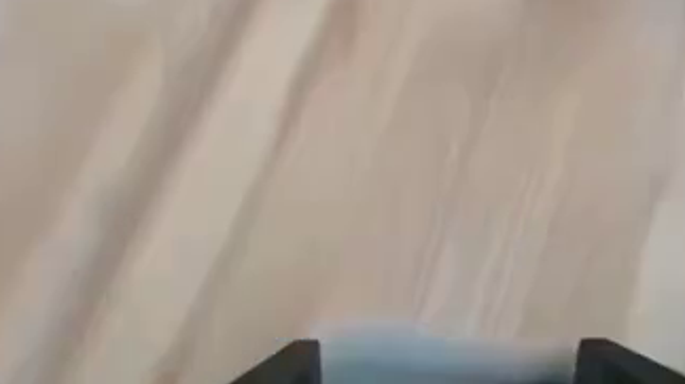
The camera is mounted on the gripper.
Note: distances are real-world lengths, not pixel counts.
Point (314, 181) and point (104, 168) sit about 0.105 meters from each other.
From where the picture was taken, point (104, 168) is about 0.350 meters away.
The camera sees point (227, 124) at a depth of 0.360 meters.
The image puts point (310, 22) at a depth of 0.390 meters.
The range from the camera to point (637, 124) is 0.355 meters.
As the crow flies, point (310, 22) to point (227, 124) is 0.078 meters.
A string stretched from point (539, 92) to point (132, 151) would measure 0.213 meters.
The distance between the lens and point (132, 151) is 0.353 meters.
